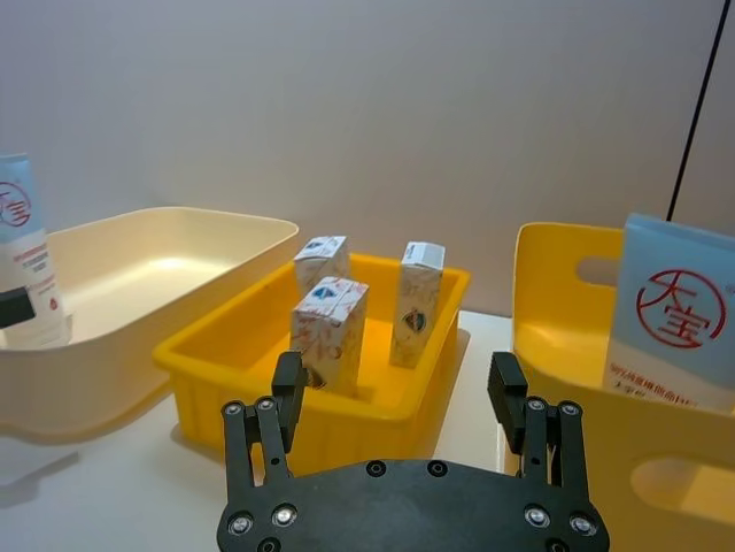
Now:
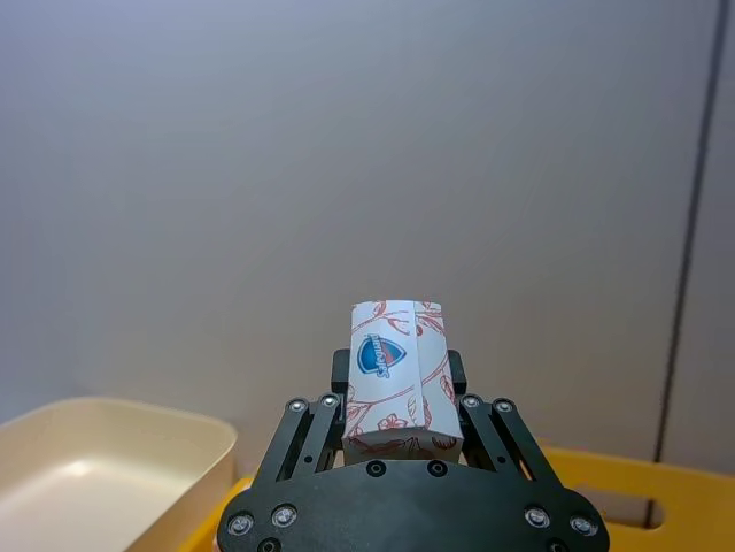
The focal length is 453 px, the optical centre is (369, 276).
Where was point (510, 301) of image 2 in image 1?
[541, 91]
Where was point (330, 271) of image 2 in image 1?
[379, 72]
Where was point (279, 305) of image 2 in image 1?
[333, 108]
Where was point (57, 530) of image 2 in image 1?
[161, 294]
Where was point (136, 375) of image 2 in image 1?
[208, 184]
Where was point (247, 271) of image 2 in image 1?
[304, 78]
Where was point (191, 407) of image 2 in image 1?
[257, 210]
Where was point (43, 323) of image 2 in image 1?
[126, 142]
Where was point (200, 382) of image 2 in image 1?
[264, 186]
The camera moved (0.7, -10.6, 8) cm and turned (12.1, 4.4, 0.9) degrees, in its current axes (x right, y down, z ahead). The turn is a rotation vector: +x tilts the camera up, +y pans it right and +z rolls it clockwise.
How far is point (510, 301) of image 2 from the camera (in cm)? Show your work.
Same point in image 1: (541, 91)
Lens distortion: small
Corrected for the turn = (541, 91) rotated by (-12.1, -4.4, -0.9) degrees = (491, 196)
Parallax in y = 196 - 301 = -105 px
Pixels from centre = 196 - 276 = -80 px
Depth = (focal length * move down - pixels from centre * move ahead) / parallax = (453 * (-10.6) - (-80) * 8) / (-105) = (-4801.8 - (-640)) / (-105) = -4161.8 / (-105) = 39.6 cm
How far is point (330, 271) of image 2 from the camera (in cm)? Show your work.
Same point in image 1: (379, 72)
Lens distortion: small
Corrected for the turn = (379, 72) rotated by (-12.1, -4.4, -0.9) degrees = (342, 178)
Parallax in y = 178 - 271 = -93 px
Pixels from centre = 178 - 276 = -98 px
Depth = (focal length * move down - pixels from centre * move ahead) / parallax = (453 * (-10.6) - (-98) * 8) / (-93) = (-4801.8 - (-784)) / (-93) = -4017.8 / (-93) = 43.2 cm
